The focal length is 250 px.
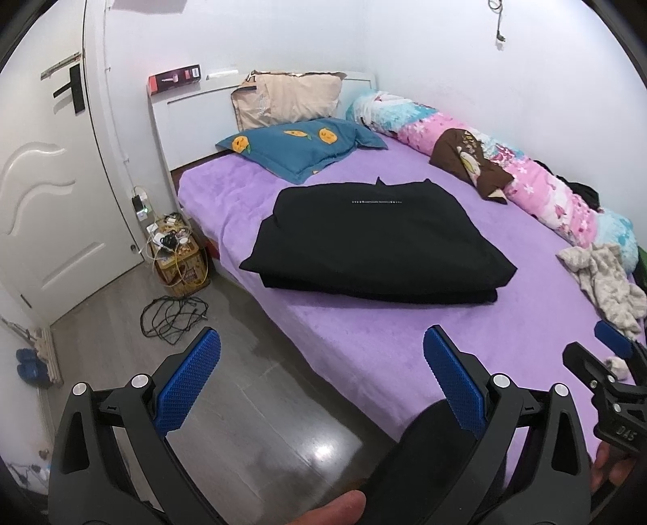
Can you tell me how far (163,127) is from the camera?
77.5 centimetres

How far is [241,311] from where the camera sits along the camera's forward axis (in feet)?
3.228

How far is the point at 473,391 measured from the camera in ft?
0.213

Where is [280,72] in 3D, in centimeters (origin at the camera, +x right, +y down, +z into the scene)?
(-18.3, -91.6, 94.2)

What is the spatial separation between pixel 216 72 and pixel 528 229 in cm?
152.7

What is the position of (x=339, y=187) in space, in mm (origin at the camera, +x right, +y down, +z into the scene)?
(54, -190, 621)

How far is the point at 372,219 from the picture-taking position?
21.25 inches

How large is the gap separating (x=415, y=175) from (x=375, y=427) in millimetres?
980

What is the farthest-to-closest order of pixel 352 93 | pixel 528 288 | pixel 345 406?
1. pixel 352 93
2. pixel 345 406
3. pixel 528 288

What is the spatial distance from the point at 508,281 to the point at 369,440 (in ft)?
2.037

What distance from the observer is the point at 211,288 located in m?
1.060

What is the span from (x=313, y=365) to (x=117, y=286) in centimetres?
115.0

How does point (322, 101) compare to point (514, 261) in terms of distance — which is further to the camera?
point (322, 101)

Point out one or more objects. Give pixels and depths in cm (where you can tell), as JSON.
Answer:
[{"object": "large black garment", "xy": [376, 242], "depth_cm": 49.1}, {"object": "blue pillow", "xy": [303, 148], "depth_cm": 91.8}, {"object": "rolled pink quilt", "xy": [508, 166], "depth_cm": 90.1}, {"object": "purple bed", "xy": [364, 347], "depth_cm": 45.1}, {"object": "beige pillow", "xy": [287, 99], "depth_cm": 101.4}, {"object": "white door", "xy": [45, 194]}]

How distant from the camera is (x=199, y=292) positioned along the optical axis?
1035 millimetres

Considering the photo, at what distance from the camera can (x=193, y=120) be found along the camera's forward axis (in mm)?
850

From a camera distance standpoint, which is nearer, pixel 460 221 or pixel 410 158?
pixel 460 221

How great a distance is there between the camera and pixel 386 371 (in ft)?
1.375
